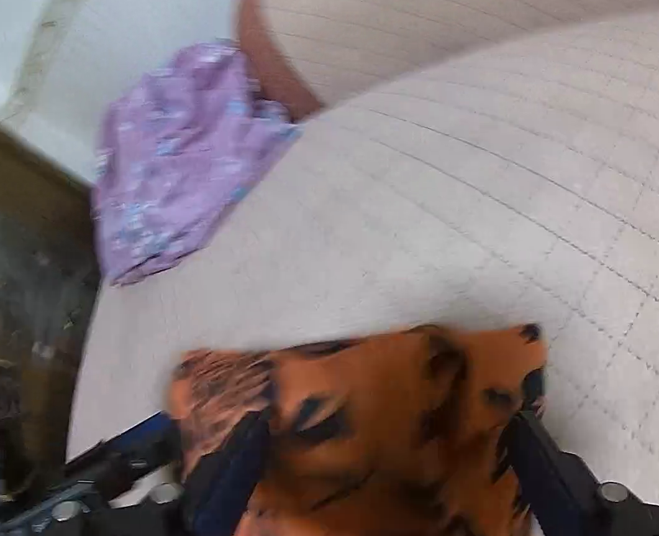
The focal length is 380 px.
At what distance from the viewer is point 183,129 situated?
492mm

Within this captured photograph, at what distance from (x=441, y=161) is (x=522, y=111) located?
0.088m

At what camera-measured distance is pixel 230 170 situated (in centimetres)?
48.0

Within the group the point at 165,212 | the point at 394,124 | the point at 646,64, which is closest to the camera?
the point at 646,64

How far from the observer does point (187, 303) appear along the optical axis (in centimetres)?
47.4

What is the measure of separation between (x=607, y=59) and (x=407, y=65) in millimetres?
217

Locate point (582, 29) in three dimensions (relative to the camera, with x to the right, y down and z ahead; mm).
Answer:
(247, -261, 274)

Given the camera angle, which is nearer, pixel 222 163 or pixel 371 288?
pixel 371 288

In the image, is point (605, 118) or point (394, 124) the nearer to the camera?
point (605, 118)

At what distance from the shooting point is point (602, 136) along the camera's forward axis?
223mm

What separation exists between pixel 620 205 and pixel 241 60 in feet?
1.533

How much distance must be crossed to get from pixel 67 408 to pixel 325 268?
3.440ft

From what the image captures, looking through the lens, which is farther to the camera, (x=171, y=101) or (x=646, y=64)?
(x=171, y=101)

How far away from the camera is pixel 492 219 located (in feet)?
0.832

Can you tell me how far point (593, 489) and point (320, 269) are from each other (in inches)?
11.60

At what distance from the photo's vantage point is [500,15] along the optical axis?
0.303 metres

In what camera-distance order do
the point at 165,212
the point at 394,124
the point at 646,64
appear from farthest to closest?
the point at 165,212 → the point at 394,124 → the point at 646,64

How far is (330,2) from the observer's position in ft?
1.217

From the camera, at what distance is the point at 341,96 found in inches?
17.22

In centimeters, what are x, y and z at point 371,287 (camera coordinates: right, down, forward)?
(3.3, 1.5, 29.3)

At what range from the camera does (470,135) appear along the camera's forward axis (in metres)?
0.304

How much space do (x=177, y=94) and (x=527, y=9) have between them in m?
0.468

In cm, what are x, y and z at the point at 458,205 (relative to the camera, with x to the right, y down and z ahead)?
(9.7, -4.9, 27.7)
